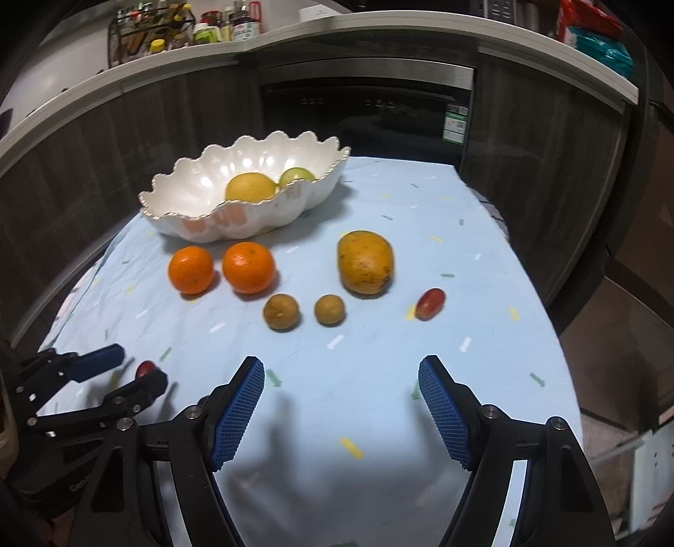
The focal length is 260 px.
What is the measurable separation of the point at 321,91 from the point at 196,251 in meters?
0.550

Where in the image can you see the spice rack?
(143, 29)

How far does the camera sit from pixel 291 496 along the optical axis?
106 mm

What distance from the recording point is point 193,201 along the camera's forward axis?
0.328 meters

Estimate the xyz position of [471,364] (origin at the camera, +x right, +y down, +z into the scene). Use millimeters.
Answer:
(91, 52, 160)

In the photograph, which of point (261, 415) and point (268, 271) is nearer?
point (261, 415)

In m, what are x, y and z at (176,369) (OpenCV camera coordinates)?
(-0.124, 0.060, 0.160)

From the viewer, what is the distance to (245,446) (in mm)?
126

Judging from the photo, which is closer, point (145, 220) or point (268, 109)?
point (145, 220)

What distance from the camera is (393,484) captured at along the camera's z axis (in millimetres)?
109

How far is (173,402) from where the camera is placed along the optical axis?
14.1cm

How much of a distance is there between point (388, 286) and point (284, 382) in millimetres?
116

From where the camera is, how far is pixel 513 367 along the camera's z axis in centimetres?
15.3

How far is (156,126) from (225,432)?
70.2cm

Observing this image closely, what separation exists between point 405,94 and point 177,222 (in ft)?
1.631

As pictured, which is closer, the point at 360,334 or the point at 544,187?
the point at 360,334

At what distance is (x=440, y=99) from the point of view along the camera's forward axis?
0.384m

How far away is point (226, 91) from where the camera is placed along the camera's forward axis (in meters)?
0.524
